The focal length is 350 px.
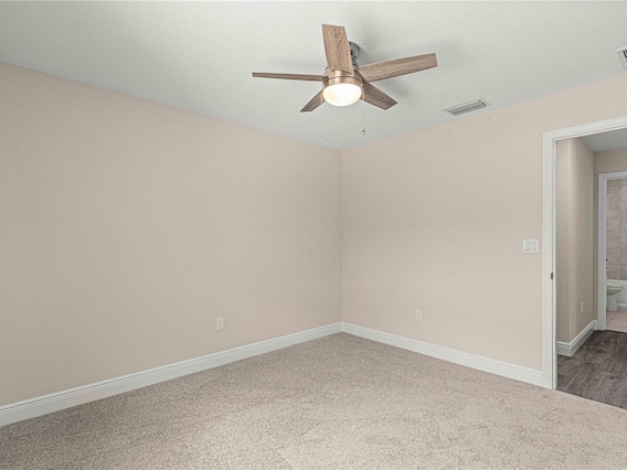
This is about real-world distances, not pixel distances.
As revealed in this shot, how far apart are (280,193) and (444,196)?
180cm

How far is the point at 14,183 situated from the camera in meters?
2.38

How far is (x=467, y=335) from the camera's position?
3.46m

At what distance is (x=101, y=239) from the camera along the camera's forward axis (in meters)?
2.75

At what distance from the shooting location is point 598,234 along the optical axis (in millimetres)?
4696

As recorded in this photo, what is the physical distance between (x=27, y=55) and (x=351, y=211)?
11.3 ft

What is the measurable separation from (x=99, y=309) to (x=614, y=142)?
5858 millimetres

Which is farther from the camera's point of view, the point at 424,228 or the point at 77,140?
the point at 424,228

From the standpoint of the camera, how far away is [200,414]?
97.8 inches

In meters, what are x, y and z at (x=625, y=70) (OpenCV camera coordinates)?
(2.22, -1.18, 2.47)

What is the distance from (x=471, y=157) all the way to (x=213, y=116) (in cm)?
260

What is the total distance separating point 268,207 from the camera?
3905 mm

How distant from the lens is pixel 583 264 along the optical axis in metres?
4.28

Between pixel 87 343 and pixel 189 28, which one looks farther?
pixel 87 343

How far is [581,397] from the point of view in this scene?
274cm

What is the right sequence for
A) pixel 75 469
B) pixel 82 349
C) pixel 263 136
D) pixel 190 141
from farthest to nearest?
pixel 263 136 → pixel 190 141 → pixel 82 349 → pixel 75 469

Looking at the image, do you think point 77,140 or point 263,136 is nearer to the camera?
point 77,140

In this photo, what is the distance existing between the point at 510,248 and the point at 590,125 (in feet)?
3.75

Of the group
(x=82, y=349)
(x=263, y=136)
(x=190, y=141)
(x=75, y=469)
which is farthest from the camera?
(x=263, y=136)

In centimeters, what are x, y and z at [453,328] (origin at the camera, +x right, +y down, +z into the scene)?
(144, 96, 357)

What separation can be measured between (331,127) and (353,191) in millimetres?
1077

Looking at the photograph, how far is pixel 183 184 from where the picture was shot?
322 centimetres

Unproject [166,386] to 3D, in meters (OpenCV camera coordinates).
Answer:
(-1.26, 1.30, 2.95)
